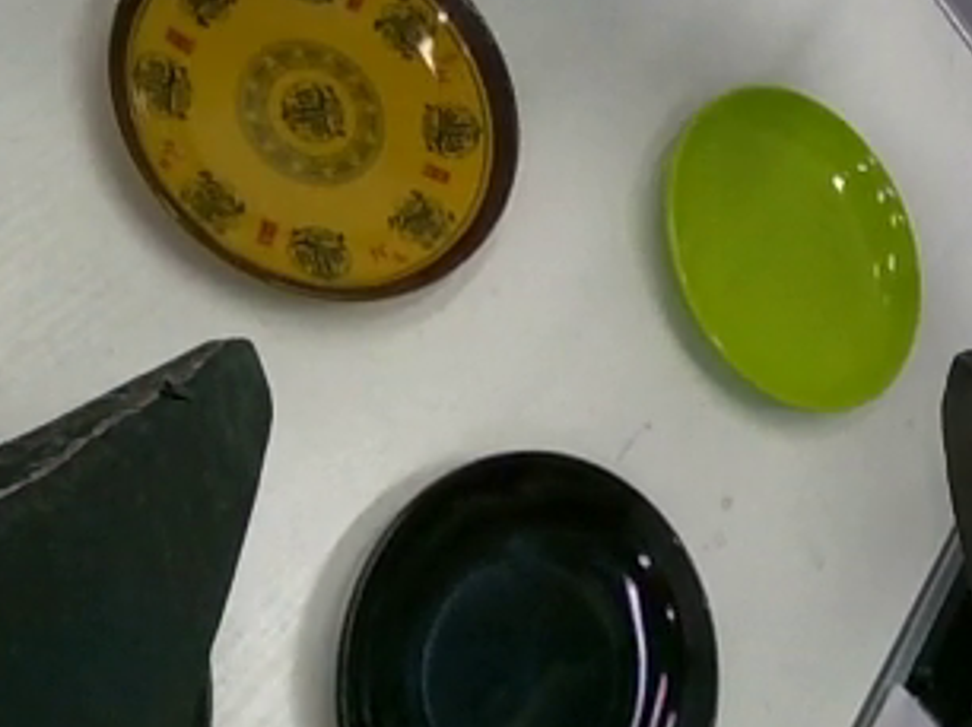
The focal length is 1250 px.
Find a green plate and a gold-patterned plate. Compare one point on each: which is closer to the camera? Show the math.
Green plate: at (789, 239), depth ≈ 57.1 cm
Gold-patterned plate: at (309, 87), depth ≈ 45.0 cm
Comparison: 45.0 < 57.1
Answer: gold-patterned plate
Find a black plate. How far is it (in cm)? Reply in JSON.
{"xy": [528, 636], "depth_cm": 43.7}
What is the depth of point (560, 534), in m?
0.45
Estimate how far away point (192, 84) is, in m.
0.42
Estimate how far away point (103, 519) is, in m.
0.11
